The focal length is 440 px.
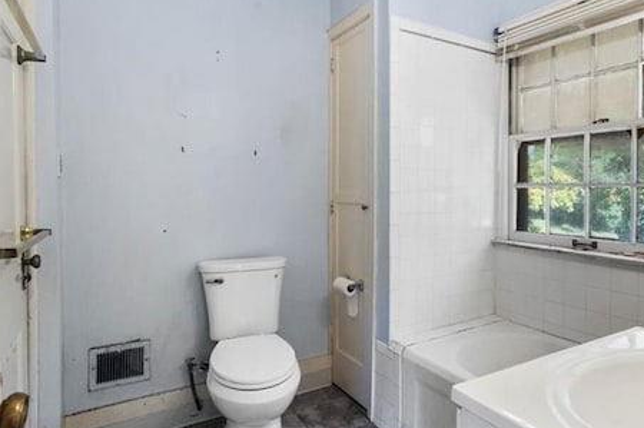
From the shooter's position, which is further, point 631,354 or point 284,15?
point 284,15

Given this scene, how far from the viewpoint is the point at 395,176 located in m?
2.14

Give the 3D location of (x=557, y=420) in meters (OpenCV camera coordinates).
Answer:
(0.44, 0.39, 0.80)

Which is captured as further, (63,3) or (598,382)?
(63,3)

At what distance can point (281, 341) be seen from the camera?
2.10m

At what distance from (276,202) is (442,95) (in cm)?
108

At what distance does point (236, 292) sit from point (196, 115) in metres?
0.91

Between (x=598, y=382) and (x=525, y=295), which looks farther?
(x=525, y=295)

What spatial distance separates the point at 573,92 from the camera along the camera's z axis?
2.09 meters

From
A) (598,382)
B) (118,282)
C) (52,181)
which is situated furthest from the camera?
(118,282)

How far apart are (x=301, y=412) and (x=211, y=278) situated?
859mm

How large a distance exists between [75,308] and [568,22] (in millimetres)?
2646

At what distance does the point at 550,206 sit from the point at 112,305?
7.32ft

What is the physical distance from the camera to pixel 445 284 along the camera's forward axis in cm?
232

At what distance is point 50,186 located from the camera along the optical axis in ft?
6.03

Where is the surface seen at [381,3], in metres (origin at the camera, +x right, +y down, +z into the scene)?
(0.30, -1.04, 2.13)

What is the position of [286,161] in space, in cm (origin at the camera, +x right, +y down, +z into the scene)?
(-19, -30, 252)

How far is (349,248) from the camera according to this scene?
2461 mm

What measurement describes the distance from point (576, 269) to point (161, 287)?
2.01 meters

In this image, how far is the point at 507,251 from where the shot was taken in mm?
2386

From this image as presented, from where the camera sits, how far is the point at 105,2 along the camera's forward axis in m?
2.12

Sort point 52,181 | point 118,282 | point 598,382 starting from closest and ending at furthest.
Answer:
point 598,382 → point 52,181 → point 118,282

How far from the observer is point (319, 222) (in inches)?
103
